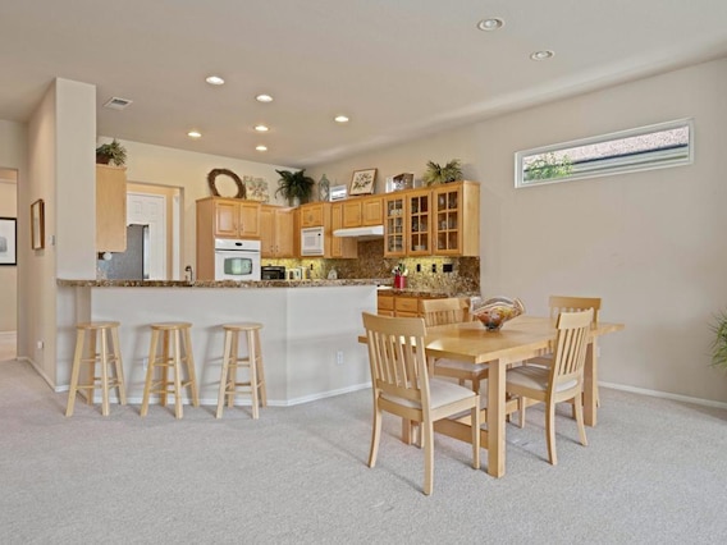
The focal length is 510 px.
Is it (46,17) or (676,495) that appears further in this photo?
(46,17)

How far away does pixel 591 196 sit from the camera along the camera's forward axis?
481 cm

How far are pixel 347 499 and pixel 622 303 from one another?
11.0ft

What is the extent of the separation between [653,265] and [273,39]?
3.66 meters

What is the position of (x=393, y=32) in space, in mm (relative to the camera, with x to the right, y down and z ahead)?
(214, -1705, 3596)

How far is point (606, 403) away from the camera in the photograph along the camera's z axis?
4124mm

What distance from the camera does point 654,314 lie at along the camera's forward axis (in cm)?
441

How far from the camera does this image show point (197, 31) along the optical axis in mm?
3575

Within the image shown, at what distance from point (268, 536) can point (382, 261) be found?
209 inches

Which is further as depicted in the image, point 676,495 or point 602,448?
point 602,448

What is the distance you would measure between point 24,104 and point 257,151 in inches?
111

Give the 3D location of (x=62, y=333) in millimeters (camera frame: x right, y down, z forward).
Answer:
(-2728, 550, 4614)

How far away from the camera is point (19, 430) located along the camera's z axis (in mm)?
3493

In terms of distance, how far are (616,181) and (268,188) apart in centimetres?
520

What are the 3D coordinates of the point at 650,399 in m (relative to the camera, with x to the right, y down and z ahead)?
(2.43, 1.08, 4.26)

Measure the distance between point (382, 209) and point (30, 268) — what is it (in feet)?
13.7

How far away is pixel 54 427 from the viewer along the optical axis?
3546 millimetres

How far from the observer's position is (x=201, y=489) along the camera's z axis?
8.44 ft

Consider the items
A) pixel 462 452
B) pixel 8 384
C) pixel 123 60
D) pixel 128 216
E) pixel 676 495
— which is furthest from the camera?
pixel 128 216

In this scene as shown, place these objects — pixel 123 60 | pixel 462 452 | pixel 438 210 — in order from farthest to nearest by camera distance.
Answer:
pixel 438 210
pixel 123 60
pixel 462 452

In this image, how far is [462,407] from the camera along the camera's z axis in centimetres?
274

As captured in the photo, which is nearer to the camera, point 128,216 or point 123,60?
point 123,60

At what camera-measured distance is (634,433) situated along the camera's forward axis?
3.40 metres
